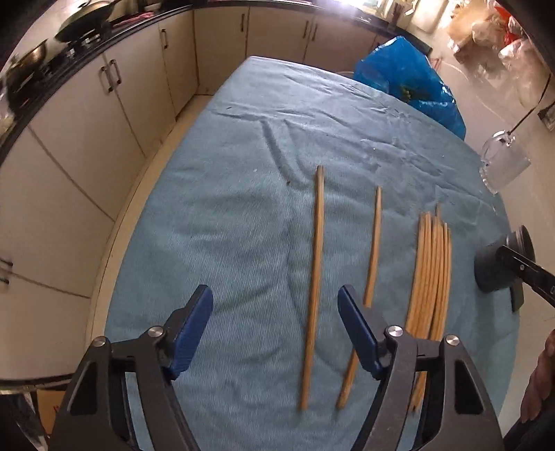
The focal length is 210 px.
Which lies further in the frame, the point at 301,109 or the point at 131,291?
the point at 301,109

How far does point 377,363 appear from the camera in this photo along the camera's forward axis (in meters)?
0.061

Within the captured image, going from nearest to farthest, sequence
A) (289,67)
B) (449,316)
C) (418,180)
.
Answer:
(449,316) < (418,180) < (289,67)

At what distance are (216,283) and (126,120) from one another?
0.997 metres

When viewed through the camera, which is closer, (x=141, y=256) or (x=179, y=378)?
(x=179, y=378)

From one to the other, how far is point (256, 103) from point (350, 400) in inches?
14.51

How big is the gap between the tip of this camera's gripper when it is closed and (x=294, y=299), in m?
0.049

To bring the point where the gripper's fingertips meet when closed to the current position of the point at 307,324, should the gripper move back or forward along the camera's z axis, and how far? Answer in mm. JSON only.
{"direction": "forward", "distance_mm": 34}

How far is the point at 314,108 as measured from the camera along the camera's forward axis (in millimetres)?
276

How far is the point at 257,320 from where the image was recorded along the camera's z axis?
0.161 meters

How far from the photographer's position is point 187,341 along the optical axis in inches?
2.96

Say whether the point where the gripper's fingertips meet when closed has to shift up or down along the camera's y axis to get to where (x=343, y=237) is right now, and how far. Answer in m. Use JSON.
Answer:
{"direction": "up", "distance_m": 0.029}

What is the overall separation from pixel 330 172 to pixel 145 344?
230mm

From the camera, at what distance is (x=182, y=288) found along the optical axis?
6.30 inches

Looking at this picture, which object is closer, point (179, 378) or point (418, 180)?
point (179, 378)

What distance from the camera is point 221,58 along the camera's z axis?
1038mm

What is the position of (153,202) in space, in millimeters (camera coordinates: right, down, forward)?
(-119, -29, 184)

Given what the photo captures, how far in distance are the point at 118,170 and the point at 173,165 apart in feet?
2.893

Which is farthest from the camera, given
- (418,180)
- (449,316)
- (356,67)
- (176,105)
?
(176,105)

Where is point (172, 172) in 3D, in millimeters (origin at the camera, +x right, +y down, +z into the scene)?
(-108, -62, 200)

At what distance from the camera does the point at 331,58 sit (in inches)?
37.04

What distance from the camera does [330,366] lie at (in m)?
0.153

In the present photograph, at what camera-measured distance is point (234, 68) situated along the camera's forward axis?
111.1 centimetres

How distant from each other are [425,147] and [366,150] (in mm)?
158

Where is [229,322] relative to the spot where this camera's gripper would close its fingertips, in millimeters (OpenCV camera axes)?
(-37, 37, 26)

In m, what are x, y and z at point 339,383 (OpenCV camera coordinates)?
(0.057, 0.134, 0.147)

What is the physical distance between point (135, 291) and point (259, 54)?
56.85 inches
